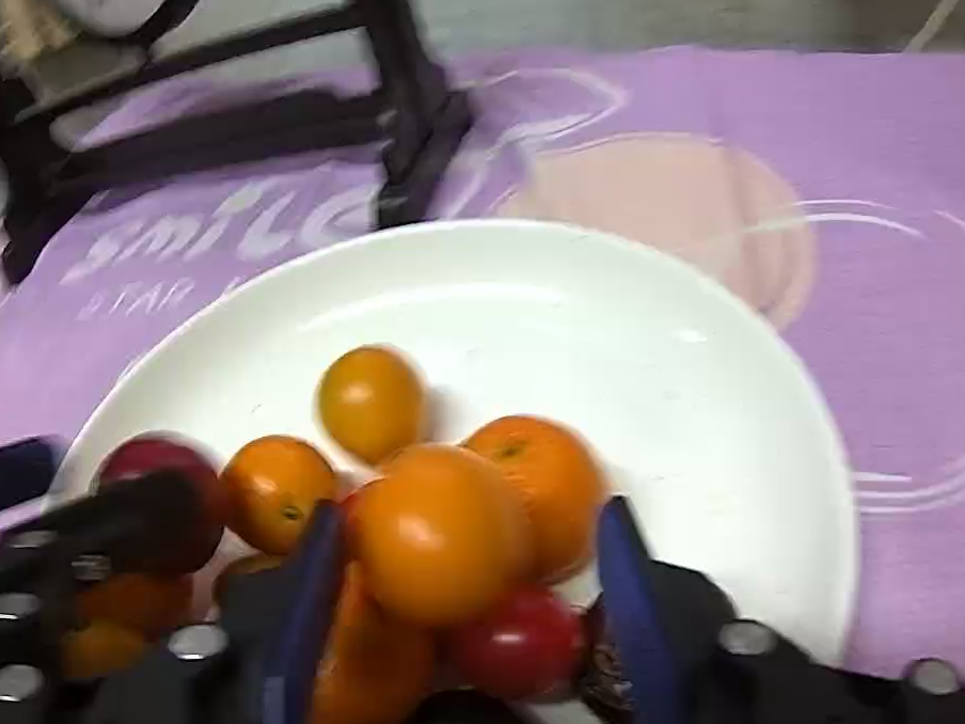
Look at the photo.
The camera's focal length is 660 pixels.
**Question:** To be at the white plate seen at (707, 420), must the orange fruit seen at (445, 536) go farther from the camera or closer to it?
**Answer:** farther

**Question:** relative to the white plate seen at (707, 420), is the orange fruit seen at (445, 536) down or up in the photo
**Answer:** down

**Question:** quick one: does the orange fruit seen at (445, 536) move right or left to get to the white plate seen at (707, 420)?
**Answer:** right

